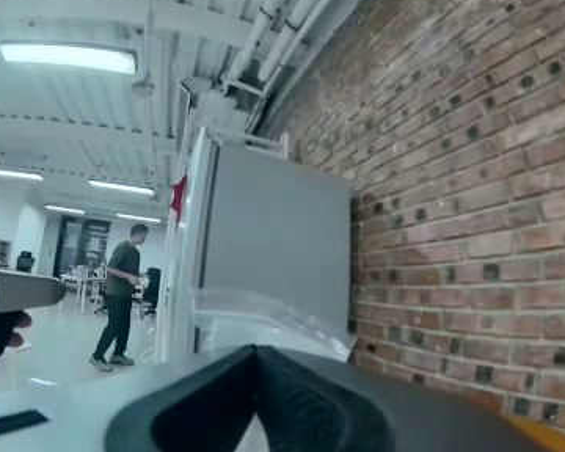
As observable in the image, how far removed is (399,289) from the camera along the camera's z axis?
0.678m

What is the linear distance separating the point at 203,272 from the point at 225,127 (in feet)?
6.739

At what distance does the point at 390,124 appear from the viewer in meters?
0.795

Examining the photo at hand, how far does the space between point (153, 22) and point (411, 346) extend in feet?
7.247

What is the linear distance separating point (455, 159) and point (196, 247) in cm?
72.0

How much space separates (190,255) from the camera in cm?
54.0

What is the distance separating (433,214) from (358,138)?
0.482 m

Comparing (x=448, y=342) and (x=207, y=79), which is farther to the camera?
(x=207, y=79)

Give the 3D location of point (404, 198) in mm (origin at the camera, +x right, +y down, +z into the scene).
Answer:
(385, -87, 713)

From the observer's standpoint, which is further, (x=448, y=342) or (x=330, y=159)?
(x=330, y=159)

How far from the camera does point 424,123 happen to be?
66.2 centimetres

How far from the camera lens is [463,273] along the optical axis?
1.673 feet

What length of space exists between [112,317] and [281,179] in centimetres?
242.1

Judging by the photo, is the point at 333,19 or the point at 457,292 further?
the point at 333,19

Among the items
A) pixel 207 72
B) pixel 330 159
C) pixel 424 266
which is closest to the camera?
pixel 424 266

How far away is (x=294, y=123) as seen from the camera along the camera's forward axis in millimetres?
1565

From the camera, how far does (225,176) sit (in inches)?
24.72

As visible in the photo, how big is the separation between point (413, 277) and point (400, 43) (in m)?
0.864

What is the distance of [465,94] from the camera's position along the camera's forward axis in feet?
1.753

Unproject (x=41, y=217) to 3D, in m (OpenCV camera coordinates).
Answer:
(-4.729, -0.199, 3.340)

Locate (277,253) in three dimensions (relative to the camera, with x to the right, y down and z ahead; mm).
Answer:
(-15, 78, 666)

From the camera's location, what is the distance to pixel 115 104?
2190mm

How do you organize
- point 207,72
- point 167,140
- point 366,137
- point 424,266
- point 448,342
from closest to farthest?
1. point 448,342
2. point 424,266
3. point 366,137
4. point 207,72
5. point 167,140
